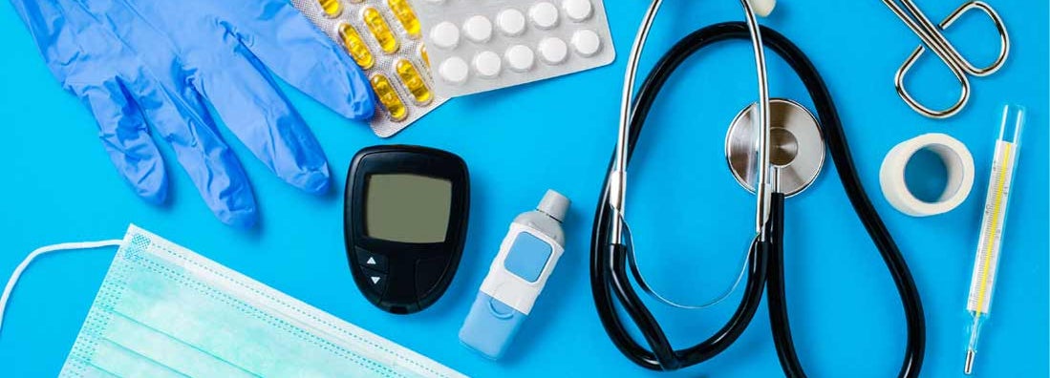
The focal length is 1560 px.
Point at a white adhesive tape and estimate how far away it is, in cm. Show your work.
Pixel: (951, 160)
Endpoints: (882, 186), (973, 163)
Apparent span = sqrt((973 - 882)^2 + (186 - 163)^2) = 94 px
Physical span: about 4.3 cm
Depth = focal length * physical span / apparent span = 1560 * 4.3 / 94 = 71.4 cm
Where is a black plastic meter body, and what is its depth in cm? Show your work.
Pixel: (404, 223)
Endpoints: (398, 312), (411, 146)
Apparent span = sqrt((411 - 398)^2 + (312 - 146)^2) = 167 px
Physical span: about 7.8 cm
Depth = focal length * physical span / apparent span = 1560 * 7.8 / 167 = 72.9 cm
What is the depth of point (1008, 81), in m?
0.76
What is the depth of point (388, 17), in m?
0.75
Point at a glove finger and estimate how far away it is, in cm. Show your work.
Pixel: (200, 150)
Endpoints: (144, 73), (252, 224)
Apparent span = sqrt((252 - 144)^2 + (224 - 73)^2) = 186 px
Physical span: about 8.8 cm
Depth = focal length * physical span / apparent span = 1560 * 8.8 / 186 = 73.8 cm
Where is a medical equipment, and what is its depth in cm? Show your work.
Pixel: (516, 276)
Endpoints: (478, 349), (560, 195)
Apparent span = sqrt((560 - 478)^2 + (349 - 195)^2) = 174 px
Physical span: about 8.1 cm
Depth = focal length * physical span / apparent span = 1560 * 8.1 / 174 = 72.6 cm
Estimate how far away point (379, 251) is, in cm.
72.9
